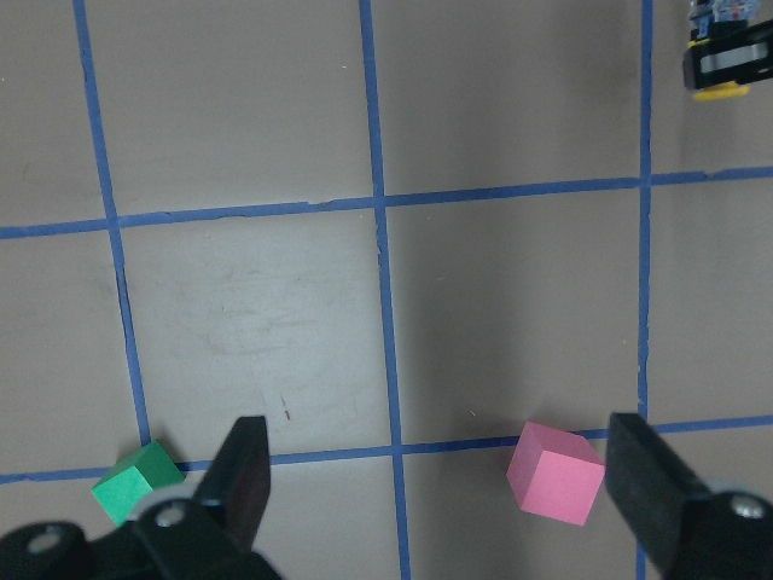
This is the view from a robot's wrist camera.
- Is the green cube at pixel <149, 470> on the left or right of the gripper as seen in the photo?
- Left, I think.
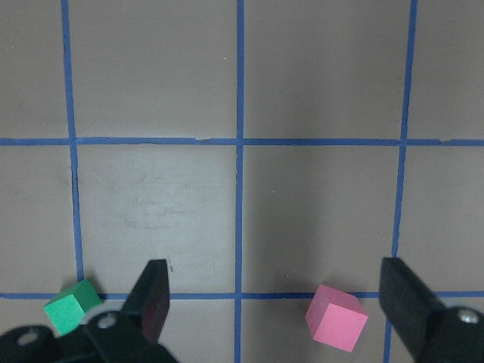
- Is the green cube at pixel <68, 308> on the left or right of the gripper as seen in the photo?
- Left, I think.
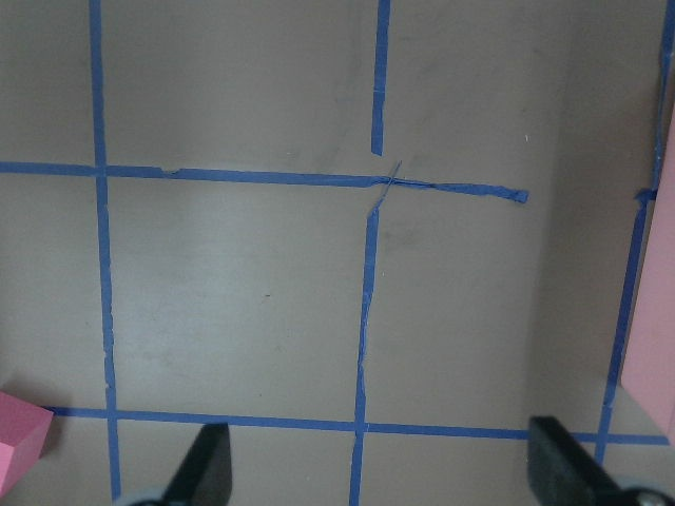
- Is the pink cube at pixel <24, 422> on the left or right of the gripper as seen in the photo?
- Left, I think.
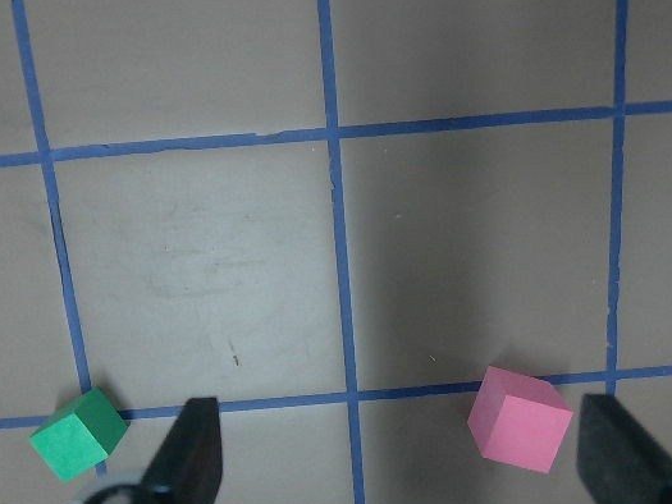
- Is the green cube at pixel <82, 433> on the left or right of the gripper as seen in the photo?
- Left, I think.
